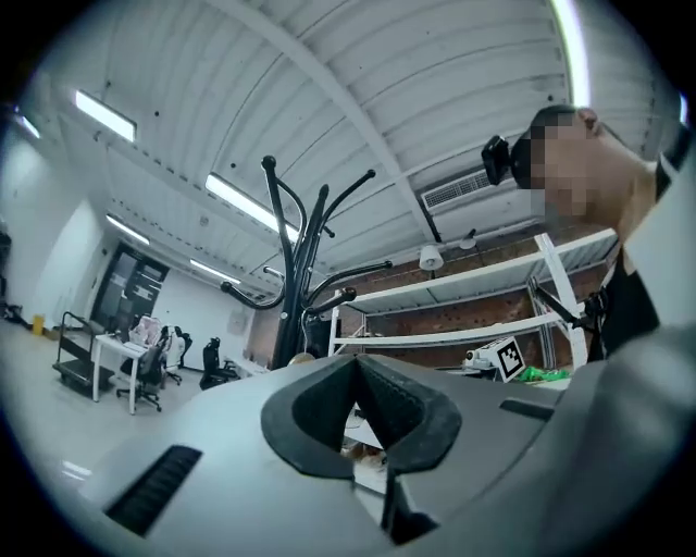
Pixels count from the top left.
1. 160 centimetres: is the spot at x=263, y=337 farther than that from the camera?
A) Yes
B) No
A
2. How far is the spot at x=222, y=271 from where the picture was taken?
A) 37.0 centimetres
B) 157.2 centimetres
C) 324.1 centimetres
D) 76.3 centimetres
C
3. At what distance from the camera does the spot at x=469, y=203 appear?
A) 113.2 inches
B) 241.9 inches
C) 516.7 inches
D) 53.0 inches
D
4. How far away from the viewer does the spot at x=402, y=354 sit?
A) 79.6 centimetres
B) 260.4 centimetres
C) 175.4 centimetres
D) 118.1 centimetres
C
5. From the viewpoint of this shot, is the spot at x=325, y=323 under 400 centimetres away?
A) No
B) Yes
B
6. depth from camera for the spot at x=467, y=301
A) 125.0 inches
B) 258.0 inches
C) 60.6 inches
C
